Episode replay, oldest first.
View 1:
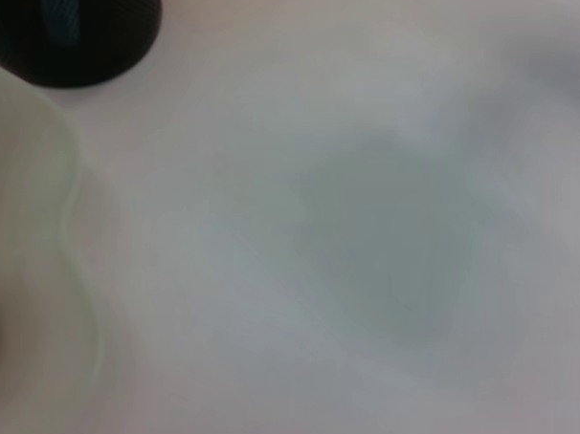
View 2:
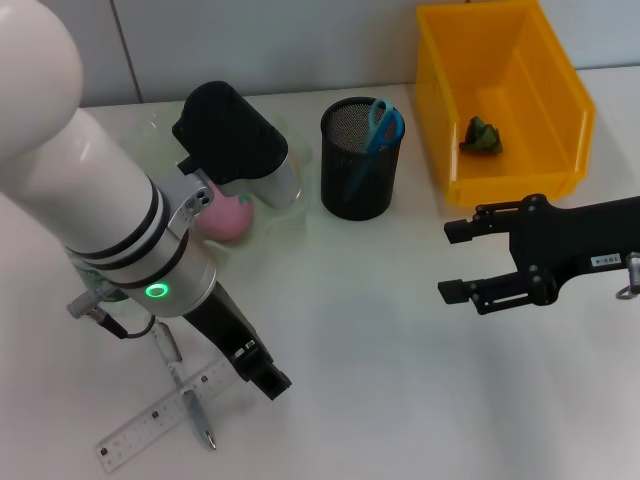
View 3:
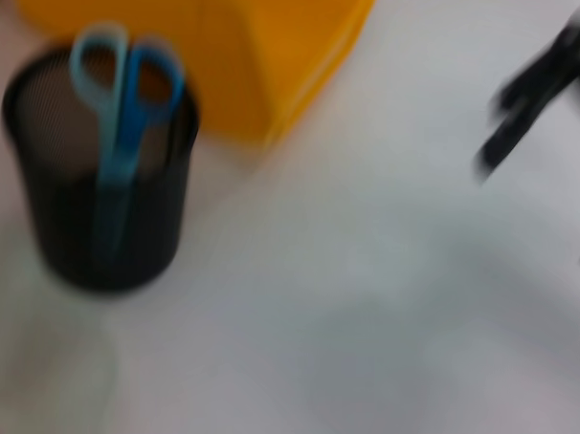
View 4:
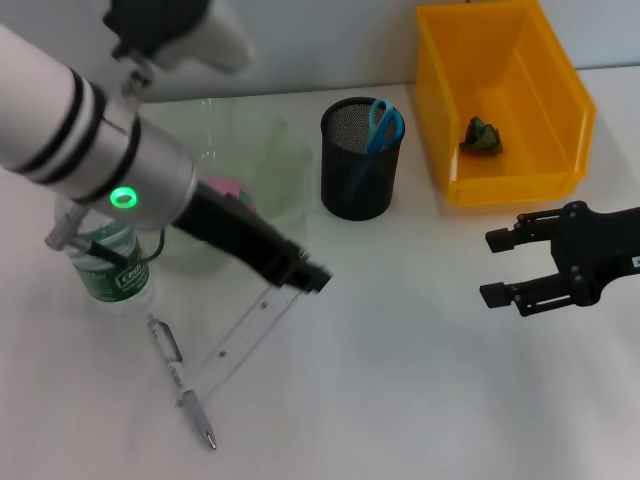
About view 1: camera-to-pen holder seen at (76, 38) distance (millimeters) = 230
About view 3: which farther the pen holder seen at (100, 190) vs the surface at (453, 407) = surface at (453, 407)
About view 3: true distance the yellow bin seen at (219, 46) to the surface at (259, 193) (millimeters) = 107
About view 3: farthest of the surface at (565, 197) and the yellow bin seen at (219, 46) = surface at (565, 197)
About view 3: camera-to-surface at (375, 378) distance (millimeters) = 338
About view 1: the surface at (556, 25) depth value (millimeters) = 297
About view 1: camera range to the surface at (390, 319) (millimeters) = 240
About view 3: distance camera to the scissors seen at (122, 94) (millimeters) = 279
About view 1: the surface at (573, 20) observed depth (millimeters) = 299
